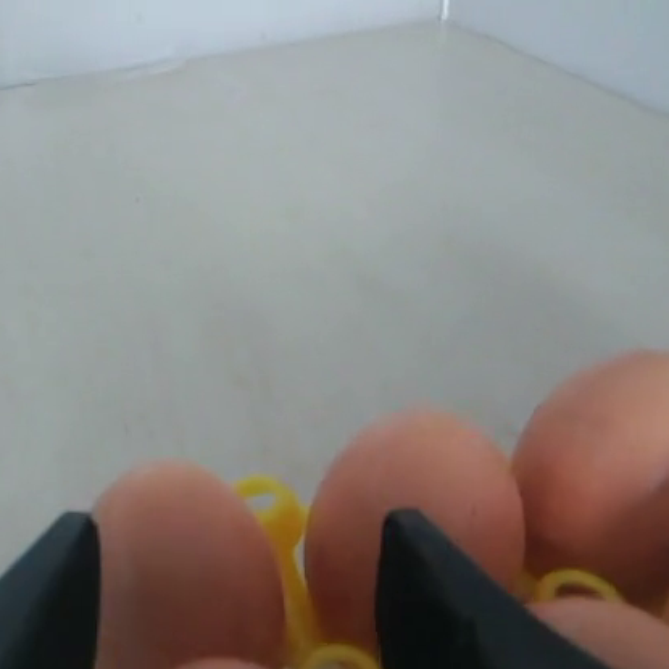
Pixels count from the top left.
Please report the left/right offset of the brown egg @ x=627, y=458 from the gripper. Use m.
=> right by 0.075 metres
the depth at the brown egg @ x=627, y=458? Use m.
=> 0.156 metres
